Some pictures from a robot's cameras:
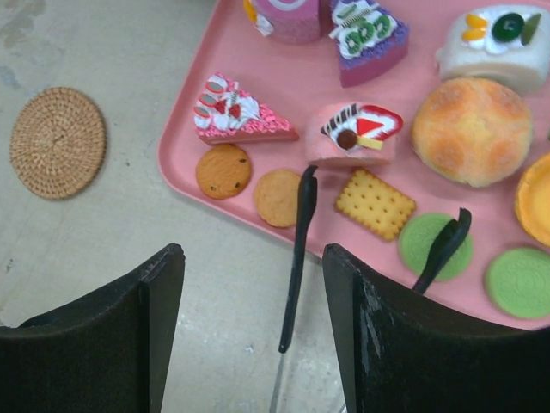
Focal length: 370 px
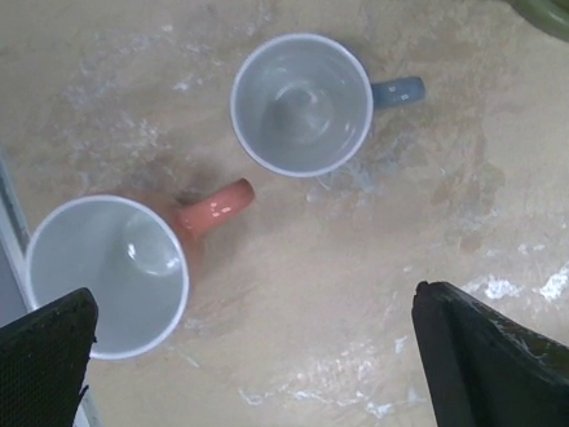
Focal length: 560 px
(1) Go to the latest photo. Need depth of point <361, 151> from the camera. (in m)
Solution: ~0.35 metres
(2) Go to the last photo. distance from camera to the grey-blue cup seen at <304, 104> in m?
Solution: ~0.34 metres
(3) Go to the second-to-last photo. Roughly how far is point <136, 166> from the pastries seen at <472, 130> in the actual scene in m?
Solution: ~0.25 metres
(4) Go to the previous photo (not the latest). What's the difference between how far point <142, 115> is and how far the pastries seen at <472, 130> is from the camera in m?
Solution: ~0.09 metres
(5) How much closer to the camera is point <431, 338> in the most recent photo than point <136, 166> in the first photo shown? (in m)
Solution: 0.17 metres
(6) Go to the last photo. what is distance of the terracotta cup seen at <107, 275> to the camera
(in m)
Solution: ~0.34 metres
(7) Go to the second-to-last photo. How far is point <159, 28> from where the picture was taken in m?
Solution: ~0.31 metres
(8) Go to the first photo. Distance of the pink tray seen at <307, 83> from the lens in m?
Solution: ~0.28 metres
